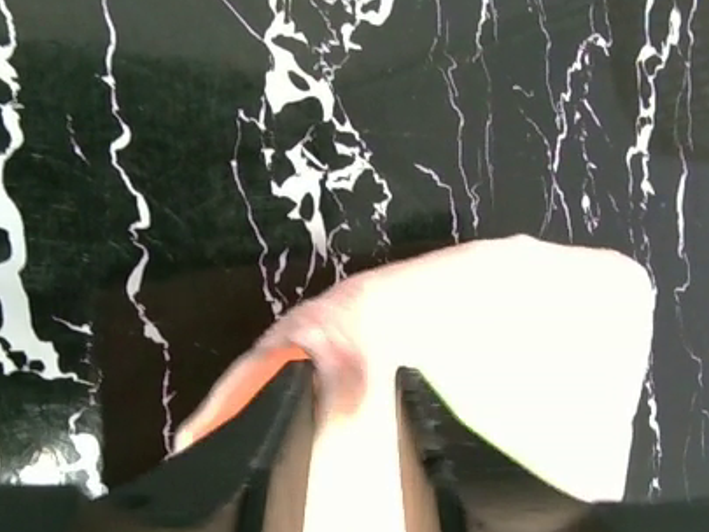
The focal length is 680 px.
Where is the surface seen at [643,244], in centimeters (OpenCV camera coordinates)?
(15.7, -1.2, 37.0)

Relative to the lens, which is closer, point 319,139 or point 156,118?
point 156,118

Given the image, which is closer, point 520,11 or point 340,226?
point 340,226

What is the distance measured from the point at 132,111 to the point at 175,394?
8.6 cm

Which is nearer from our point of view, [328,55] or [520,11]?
[328,55]

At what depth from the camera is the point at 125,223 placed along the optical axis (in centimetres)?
20.2

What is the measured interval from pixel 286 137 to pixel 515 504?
7.05 inches

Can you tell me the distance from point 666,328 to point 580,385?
104 mm

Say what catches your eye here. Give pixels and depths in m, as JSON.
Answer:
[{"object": "towel", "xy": [536, 345], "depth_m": 0.295}]

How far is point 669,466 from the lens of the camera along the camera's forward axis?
39.2 cm

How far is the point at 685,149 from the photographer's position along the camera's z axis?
1.294ft

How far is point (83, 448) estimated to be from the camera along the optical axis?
19.5 centimetres

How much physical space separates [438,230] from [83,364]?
14.5cm

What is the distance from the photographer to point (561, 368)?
1.008 feet

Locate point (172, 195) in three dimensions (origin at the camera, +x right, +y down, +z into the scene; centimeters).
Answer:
(-5.6, -2.1, 21.0)

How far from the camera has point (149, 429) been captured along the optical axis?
0.206 meters

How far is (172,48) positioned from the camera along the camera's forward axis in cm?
21.0

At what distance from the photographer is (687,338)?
1.315 ft
